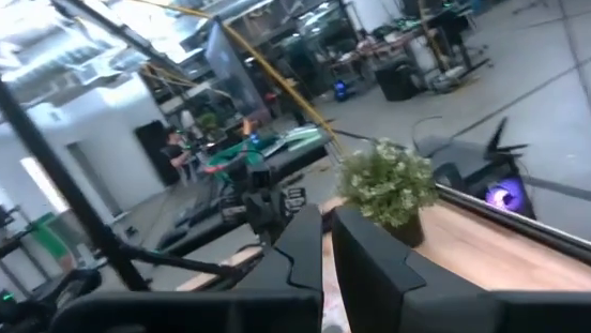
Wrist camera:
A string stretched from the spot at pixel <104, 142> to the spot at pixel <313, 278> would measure 529 centimetres.
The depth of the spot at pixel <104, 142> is 465 centimetres.
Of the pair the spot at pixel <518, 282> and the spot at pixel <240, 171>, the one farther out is the spot at pixel <240, 171>.
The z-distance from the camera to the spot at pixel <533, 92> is 333 centimetres.
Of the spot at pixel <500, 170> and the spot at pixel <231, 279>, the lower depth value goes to the spot at pixel <231, 279>.
